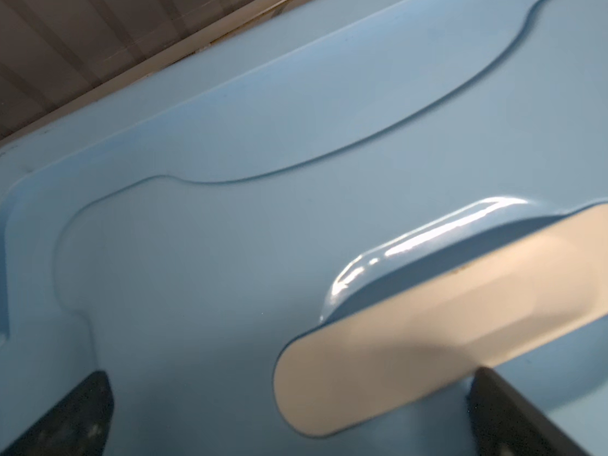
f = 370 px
Relative to the jaws, the side-to-side position of the pale blue plastic box lid seen at [577, 60] is 98 mm to the right.
The distance between the lens and the white oblong handle seen at [536, 289] is 101 mm.
To center the white oblong handle seen at [536, 289] on the tool axis, the gripper moves 69 mm to the right and 18 mm up.
The camera is separated from the pale blue plastic box lid seen at [577, 60] by 123 mm.
